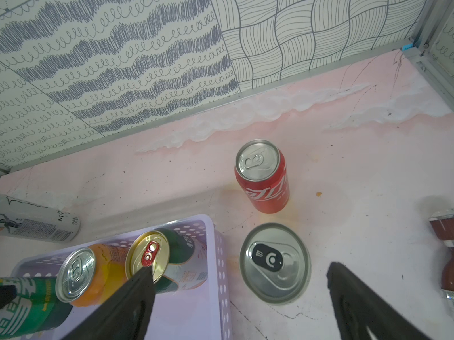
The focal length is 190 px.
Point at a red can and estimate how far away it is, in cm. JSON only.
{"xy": [260, 165], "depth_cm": 22.4}
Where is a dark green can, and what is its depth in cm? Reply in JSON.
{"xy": [35, 312], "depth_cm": 26.1}
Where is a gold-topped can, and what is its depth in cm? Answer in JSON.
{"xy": [163, 249], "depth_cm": 20.7}
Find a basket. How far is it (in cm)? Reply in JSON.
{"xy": [191, 312], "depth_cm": 27.6}
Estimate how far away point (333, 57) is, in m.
0.429
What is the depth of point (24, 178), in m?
0.546
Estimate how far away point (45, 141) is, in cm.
54.3
